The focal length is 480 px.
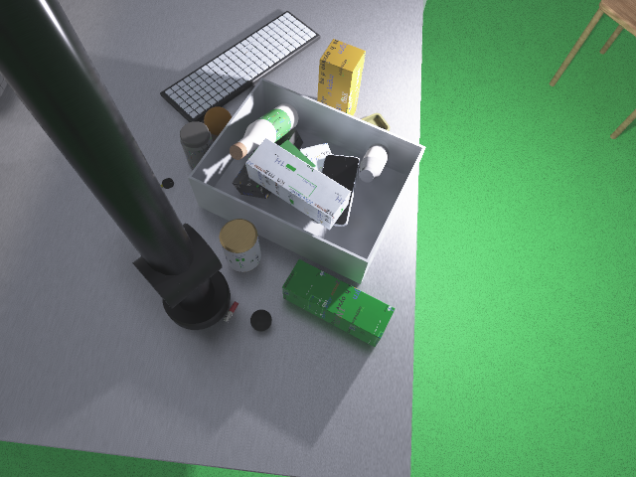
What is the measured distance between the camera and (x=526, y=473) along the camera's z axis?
161.0 cm

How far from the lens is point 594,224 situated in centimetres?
202.6

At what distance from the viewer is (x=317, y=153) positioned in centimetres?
105.4

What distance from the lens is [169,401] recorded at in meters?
0.902

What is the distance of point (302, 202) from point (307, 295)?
0.590 feet

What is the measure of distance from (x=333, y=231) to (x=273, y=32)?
603 millimetres

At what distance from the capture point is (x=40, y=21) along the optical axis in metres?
0.399

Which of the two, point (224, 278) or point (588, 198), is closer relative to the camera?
point (224, 278)

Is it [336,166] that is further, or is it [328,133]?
[328,133]

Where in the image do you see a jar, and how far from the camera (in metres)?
(195,141), 1.016 metres

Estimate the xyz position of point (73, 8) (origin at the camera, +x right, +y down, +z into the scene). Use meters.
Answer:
(-0.673, -0.632, 1.323)

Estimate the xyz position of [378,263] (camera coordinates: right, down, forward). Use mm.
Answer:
(129, 55, 1037)

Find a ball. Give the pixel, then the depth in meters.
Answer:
(217,119), 1.107 meters

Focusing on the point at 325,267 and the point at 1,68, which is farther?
the point at 325,267

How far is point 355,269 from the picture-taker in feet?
3.164

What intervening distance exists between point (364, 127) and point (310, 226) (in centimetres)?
24.6

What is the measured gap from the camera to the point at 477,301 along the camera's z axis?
6.101 ft

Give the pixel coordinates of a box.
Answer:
(340, 77)

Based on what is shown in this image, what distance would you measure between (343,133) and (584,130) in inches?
64.88

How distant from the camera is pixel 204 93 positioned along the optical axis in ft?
3.916
